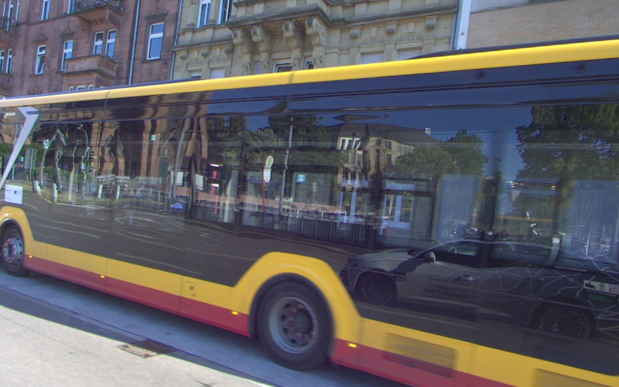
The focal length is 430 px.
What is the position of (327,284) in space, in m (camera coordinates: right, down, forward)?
(0.18, 0.90, 4.38)

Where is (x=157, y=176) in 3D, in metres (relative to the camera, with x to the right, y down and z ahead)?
(-3.34, -0.35, 9.18)

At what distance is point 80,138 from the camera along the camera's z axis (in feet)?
21.9

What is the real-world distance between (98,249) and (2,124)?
140 inches

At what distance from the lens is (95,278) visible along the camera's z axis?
20.1 feet

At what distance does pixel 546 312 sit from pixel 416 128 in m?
1.83

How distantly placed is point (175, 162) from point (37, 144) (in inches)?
92.2

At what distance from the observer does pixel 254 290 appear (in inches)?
188

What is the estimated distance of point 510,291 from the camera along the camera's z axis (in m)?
3.57

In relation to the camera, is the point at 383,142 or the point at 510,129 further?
the point at 383,142

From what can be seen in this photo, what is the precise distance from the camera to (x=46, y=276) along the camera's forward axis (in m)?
6.82

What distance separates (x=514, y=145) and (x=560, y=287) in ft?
3.93

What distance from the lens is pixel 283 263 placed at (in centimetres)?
465

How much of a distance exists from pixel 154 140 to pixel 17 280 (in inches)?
157

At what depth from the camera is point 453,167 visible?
19.3 feet

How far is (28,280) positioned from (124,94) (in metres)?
3.88

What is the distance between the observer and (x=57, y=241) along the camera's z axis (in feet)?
21.8

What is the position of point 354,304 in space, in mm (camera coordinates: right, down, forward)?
(442, 1057, 4181)

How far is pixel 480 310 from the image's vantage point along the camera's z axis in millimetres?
3647

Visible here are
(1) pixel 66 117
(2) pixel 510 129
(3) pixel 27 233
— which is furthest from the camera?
(3) pixel 27 233

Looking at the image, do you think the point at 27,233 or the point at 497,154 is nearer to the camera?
the point at 497,154

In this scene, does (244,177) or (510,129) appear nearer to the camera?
(510,129)

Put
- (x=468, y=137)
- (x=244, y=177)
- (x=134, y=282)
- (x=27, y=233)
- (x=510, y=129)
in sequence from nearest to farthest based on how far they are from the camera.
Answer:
(x=510, y=129) → (x=468, y=137) → (x=244, y=177) → (x=134, y=282) → (x=27, y=233)
